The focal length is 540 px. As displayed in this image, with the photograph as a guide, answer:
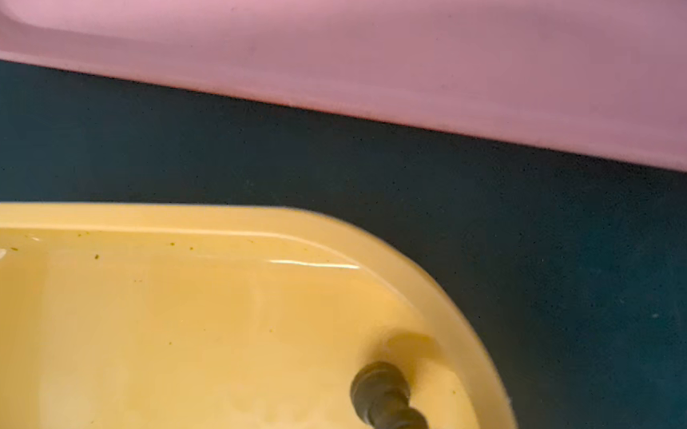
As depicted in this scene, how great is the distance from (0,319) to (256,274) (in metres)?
0.118

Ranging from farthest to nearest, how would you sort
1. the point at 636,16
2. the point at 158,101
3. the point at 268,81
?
the point at 158,101 → the point at 268,81 → the point at 636,16

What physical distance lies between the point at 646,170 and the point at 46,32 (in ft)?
0.662

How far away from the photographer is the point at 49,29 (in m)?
0.192

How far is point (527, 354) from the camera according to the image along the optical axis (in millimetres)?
160

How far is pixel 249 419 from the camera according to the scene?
0.180 metres

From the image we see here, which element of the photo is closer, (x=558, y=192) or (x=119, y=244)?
(x=558, y=192)

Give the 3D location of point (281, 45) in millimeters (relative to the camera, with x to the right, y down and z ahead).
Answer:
(-20, -49, 168)

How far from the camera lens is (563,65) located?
0.483ft

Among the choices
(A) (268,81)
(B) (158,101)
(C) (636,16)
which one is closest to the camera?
(C) (636,16)

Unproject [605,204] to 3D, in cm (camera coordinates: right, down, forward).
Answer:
(7.0, -0.2, 15.5)

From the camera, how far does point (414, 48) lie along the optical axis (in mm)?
157

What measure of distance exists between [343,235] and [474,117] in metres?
0.065

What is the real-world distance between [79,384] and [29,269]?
4.8cm

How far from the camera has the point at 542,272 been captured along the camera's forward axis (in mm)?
159

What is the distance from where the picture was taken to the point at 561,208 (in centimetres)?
15.8

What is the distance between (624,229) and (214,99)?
0.130 metres

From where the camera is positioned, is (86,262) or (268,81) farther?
(86,262)

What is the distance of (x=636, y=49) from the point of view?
144 millimetres

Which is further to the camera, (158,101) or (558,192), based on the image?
(158,101)

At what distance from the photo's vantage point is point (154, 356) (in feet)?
0.620

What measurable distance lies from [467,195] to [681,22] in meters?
0.064

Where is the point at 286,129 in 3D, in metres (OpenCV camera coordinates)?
(-0.020, -0.026, 0.177)
